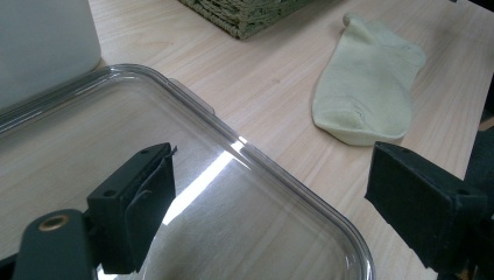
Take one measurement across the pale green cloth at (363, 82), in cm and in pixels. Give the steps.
Physical size: about 7.8 cm
Endpoints: (325, 70), (409, 98)
Size in pixels = sqrt((409 - 325)^2 + (98 - 70)^2) = 89 px
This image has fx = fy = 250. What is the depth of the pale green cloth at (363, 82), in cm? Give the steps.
Depth = focal length * physical size / size in pixels = 250 * 7.8 / 89 = 21.9 cm
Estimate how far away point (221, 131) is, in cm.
16.4
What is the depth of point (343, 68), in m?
0.227
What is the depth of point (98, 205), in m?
0.061
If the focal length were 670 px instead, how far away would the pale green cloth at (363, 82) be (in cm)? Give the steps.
Depth = focal length * physical size / size in pixels = 670 * 7.8 / 89 = 58.7 cm
